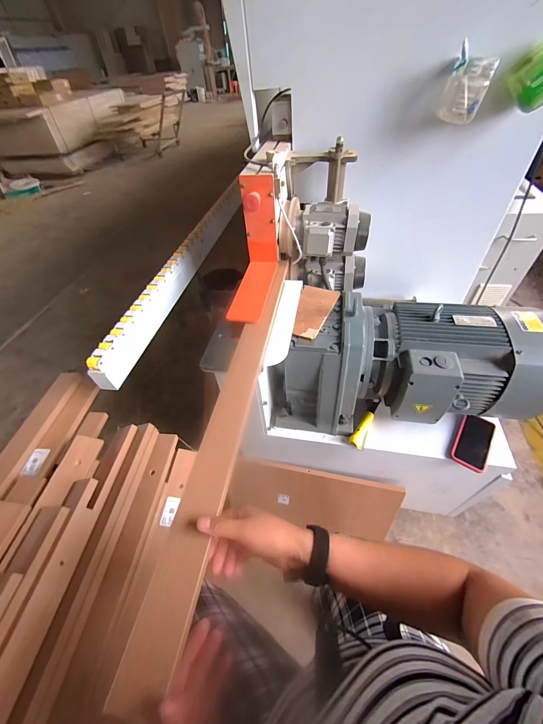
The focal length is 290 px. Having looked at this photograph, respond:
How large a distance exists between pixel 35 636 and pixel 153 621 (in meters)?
0.31

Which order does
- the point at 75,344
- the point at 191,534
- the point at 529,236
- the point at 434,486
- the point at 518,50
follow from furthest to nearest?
the point at 75,344
the point at 529,236
the point at 434,486
the point at 518,50
the point at 191,534

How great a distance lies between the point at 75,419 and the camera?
0.75 metres

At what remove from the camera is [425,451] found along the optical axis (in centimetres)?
77.4

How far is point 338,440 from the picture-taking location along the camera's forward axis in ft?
2.65

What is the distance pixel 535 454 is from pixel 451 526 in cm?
58.1

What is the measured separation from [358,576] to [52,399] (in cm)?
80.4

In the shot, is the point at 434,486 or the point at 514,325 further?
the point at 434,486

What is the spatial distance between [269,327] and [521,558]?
1.28 meters

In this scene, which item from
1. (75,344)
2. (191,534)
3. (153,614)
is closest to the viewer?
(153,614)

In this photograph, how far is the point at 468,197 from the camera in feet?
2.88

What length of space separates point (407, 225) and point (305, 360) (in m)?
0.71

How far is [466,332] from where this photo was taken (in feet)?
2.10

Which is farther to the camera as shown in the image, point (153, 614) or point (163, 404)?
point (163, 404)

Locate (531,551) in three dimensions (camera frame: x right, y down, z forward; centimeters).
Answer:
(95.3, 69.6, 106.2)

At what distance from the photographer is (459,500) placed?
2.862ft

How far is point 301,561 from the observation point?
36.0cm

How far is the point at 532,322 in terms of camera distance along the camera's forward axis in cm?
63.2

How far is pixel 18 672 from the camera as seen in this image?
425 millimetres

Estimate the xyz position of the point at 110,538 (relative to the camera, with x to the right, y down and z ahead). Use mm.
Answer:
(-312, 342, 560)

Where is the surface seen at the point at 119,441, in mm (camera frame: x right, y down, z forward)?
(-358, 187, 683)

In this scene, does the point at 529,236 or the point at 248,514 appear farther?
the point at 529,236

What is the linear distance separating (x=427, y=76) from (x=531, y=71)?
202mm
